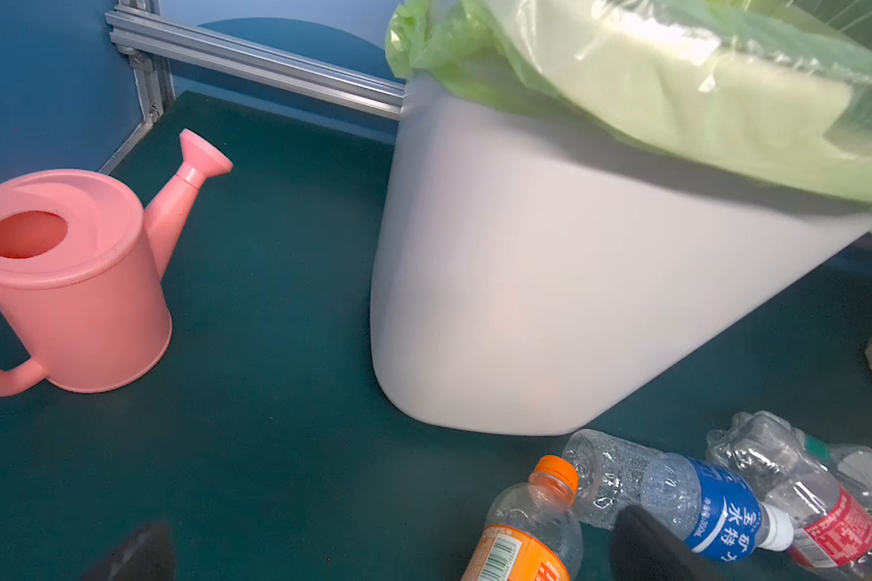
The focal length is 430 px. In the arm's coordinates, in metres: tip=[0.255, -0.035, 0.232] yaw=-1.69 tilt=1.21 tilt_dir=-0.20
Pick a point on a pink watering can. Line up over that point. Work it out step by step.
Pink watering can: pixel (63, 247)
Where the gripper would land: below the picture
Gap right in the picture ≈ -0.162 m
Gap up in the picture ≈ 0.159 m
Picture right, in the arm's axes = (cos(yaw), sin(yaw)) = (cos(-1.69), sin(-1.69)) = (-0.119, -0.993)
Picture up, in the arm's axes = (-sin(yaw), cos(yaw)) = (0.993, -0.119)
Move = gap right * picture right + gap up * picture up = -0.162 * (-0.119, -0.993) + 0.159 * (0.993, -0.119) = (0.177, 0.142) m
Goal = tip + move = (0.255, -0.035) + (0.177, 0.142) = (0.432, 0.107) m
Distance to move = sqrt(0.177^2 + 0.142^2) = 0.227 m
Lined up to begin with (within 0.02 m)? 0.227 >= 0.02, so no
